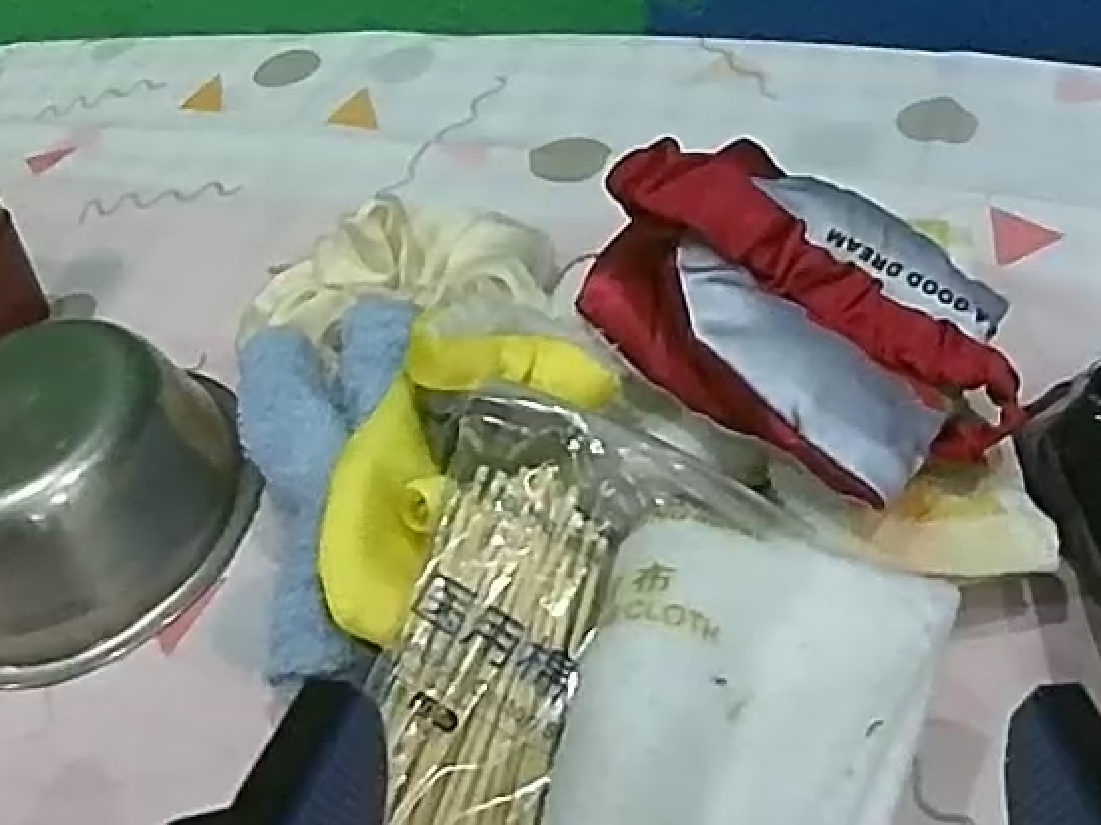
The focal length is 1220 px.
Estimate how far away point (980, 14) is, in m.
0.48
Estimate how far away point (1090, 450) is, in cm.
28.2
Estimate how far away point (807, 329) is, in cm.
27.4
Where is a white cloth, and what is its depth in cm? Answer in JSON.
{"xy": [750, 698], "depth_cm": 21.1}
